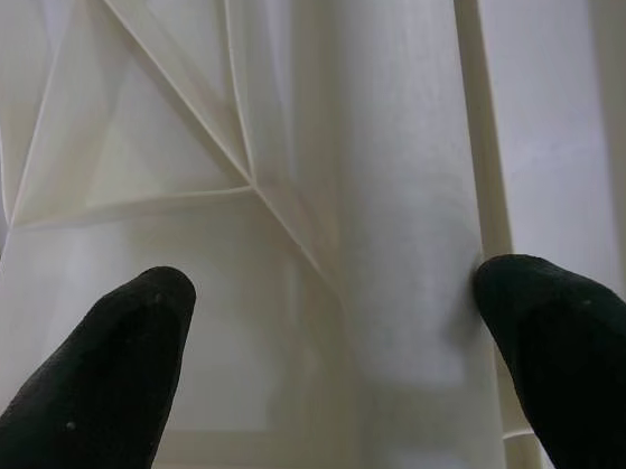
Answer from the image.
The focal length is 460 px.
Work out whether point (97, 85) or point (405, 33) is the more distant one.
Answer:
point (97, 85)
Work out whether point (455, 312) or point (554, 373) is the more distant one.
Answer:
point (455, 312)
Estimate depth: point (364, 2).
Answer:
0.099 metres
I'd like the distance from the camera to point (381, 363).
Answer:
0.096 metres
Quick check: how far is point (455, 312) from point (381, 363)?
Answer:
0.018 metres
